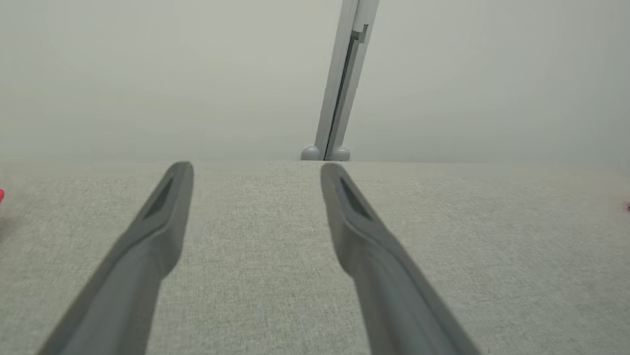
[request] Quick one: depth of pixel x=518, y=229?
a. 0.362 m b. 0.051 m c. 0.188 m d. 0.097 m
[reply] a
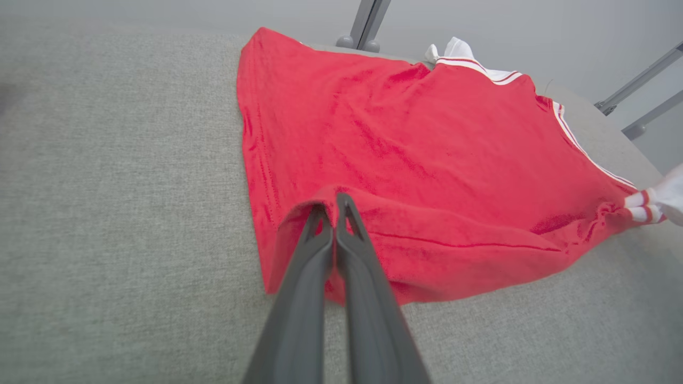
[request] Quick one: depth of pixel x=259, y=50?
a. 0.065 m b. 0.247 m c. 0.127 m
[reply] b
